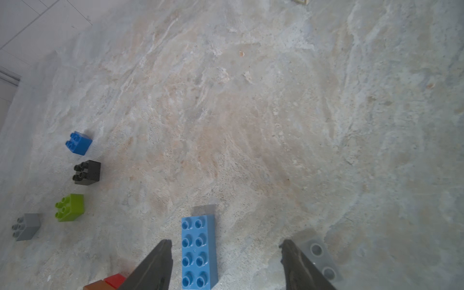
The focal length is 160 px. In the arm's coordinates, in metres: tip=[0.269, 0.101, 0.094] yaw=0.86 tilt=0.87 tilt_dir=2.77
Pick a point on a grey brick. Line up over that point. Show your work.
Grey brick: pixel (321, 258)
Spot straight below the gripper: (256, 232)
Error right in the image ~ 0.055 m
Error up in the image ~ -0.015 m
Image right, in the arm's axes = (cos(yaw), sin(yaw)) = (cos(0.86), sin(0.86)) = (0.652, 0.758)
Image up, in the arm's axes = (-sin(yaw), cos(yaw)) = (-0.758, 0.652)
Move = error right * image right + error up * image up = 0.055 * (0.652, 0.758) + (-0.015) * (-0.758, 0.652) = (0.047, 0.032) m
Target = tip + move = (0.269, 0.101) + (0.047, 0.032) = (0.316, 0.133) m
Distance to move = sqrt(0.047**2 + 0.032**2) = 0.057 m
Lined up before the move (within 0.02 m)? 0.057 >= 0.02, so no
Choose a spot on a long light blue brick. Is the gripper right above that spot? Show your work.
Long light blue brick: pixel (198, 251)
Spot straight below the gripper: (256, 232)
Error right in the image ~ -0.057 m
Error up in the image ~ -0.017 m
Image right, in the arm's axes = (cos(yaw), sin(yaw)) = (cos(0.86), sin(0.86)) = (0.652, 0.758)
Image up, in the arm's axes = (-sin(yaw), cos(yaw)) = (-0.758, 0.652)
Move = error right * image right + error up * image up = -0.057 * (0.652, 0.758) + (-0.017) * (-0.758, 0.652) = (-0.024, -0.054) m
Target = tip + move = (0.269, 0.101) + (-0.024, -0.054) = (0.245, 0.047) m
Distance to move = sqrt((-0.024)**2 + (-0.054)**2) = 0.059 m
Lined up (within 0.02 m)? 0.059 >= 0.02, so no
